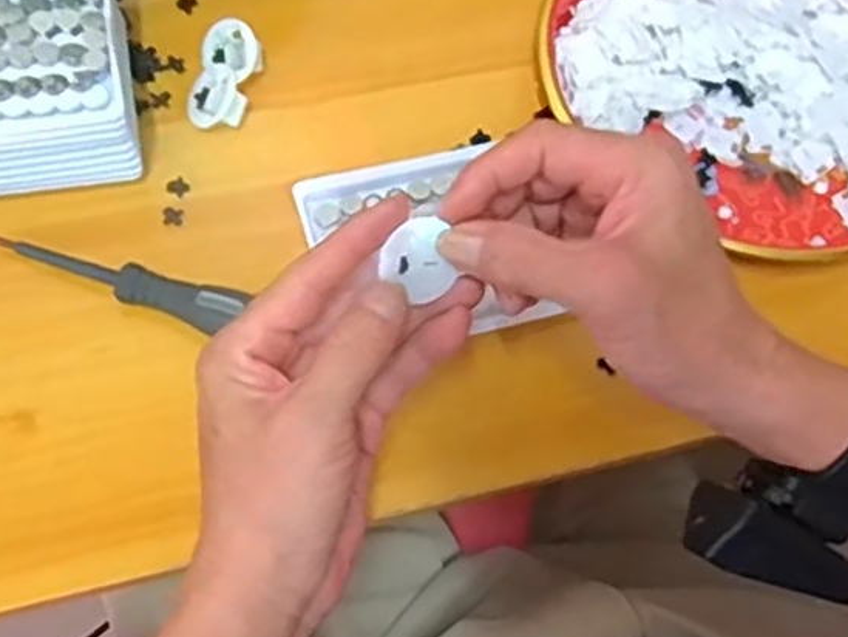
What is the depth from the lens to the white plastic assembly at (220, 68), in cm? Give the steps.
Opposite edges: (240, 19), (211, 130)
True size parallel to the image plane: about 5.9 cm
Size in pixels = sqrt((240 - 211)^2 + (130 - 19)^2) = 115 px
Focal length: about 960 px
Distance from the camera = focal length * true size / size in pixels = 960 * 5.9 / 115 = 49.3 cm
